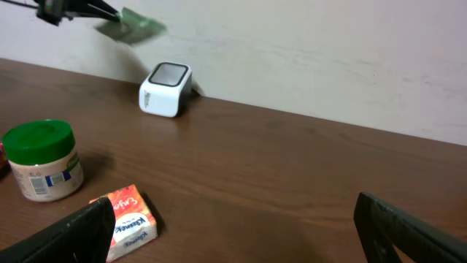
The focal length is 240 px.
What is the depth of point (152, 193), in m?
0.319
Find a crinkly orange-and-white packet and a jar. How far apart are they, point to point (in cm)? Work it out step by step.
Crinkly orange-and-white packet: pixel (135, 231), depth ~ 23.6 cm
Jar: pixel (42, 157), depth ~ 25.4 cm
Gap across the image ~ 13.0 cm
Depth gap = 25.4 - 23.6 = 1.8 cm
Distance = sqrt(gap across the image**2 + depth gap**2) = sqrt(13.0**2 + 1.8**2) = 13.1 cm
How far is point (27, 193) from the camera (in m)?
0.273
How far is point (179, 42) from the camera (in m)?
0.588
